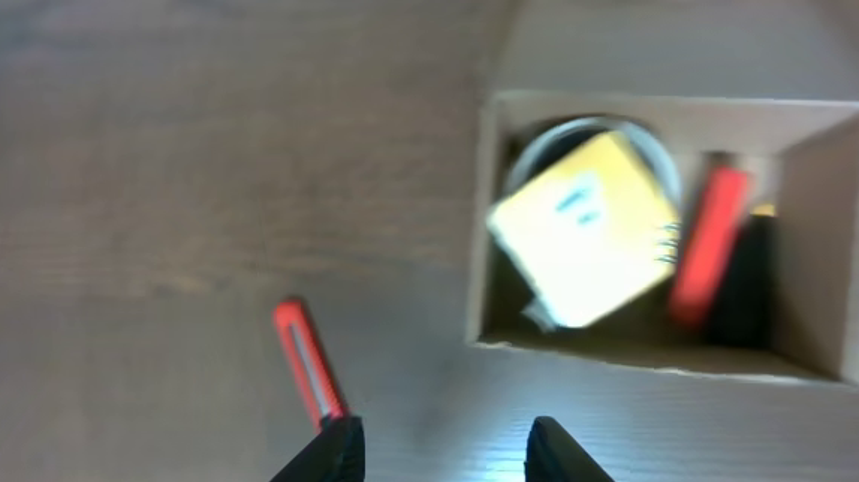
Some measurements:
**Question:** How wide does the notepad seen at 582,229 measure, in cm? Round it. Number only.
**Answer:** 8

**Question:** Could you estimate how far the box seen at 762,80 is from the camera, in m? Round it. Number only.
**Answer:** 0.24

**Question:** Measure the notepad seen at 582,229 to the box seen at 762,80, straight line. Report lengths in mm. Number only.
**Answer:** 113

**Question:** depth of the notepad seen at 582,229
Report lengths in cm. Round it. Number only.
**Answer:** 25

